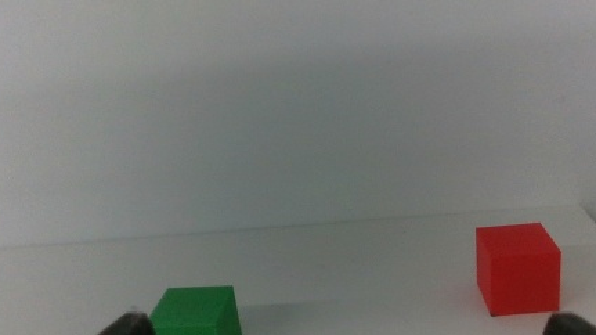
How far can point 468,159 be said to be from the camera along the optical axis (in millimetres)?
617

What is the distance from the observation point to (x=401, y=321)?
1.536 ft

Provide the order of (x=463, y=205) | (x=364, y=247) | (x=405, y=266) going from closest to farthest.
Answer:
(x=405, y=266), (x=364, y=247), (x=463, y=205)

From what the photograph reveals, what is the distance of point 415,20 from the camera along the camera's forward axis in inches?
22.61

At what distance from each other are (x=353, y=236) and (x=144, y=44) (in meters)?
0.270

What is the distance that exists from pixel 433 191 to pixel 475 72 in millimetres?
124

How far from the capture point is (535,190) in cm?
62.3

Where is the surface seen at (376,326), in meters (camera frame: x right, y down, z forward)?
(0.060, 0.120, 0.466)

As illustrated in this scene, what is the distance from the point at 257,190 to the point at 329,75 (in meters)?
0.139

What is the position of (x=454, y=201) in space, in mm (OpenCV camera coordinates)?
(159, 35, 633)

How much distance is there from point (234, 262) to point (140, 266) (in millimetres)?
94

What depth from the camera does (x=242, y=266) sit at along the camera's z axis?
583 mm

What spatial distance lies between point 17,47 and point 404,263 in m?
0.412

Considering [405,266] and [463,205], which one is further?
[463,205]

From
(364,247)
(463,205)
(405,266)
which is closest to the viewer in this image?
(405,266)

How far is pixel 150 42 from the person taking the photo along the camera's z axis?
0.591 metres

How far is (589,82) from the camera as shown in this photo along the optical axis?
584 millimetres

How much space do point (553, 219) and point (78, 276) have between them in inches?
18.20

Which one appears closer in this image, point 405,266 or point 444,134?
point 405,266

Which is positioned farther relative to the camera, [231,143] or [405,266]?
[231,143]

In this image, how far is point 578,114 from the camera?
59.4 cm

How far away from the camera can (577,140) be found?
60.3 cm

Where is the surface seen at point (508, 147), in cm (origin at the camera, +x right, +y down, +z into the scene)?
(20.5, -1.9, 61.0)
